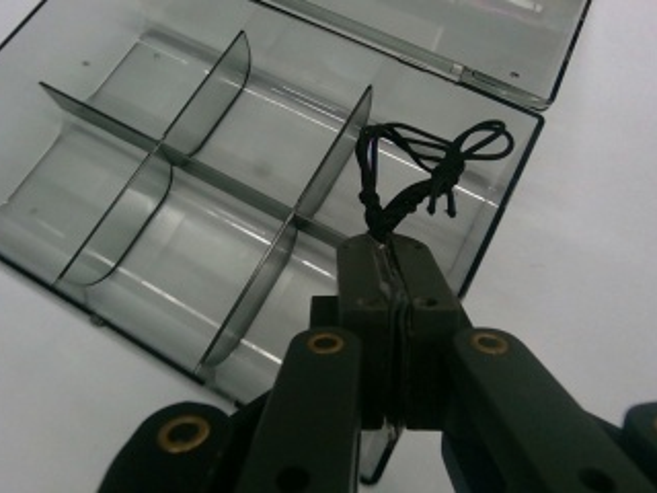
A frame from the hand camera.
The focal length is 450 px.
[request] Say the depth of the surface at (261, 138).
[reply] About 19.2 cm.
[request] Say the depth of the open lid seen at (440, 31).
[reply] About 20.8 cm.
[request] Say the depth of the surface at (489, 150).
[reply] About 18.3 cm.
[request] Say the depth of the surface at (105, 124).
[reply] About 18.0 cm.
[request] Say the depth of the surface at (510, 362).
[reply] About 6.6 cm.
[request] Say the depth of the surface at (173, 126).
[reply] About 17.1 cm.
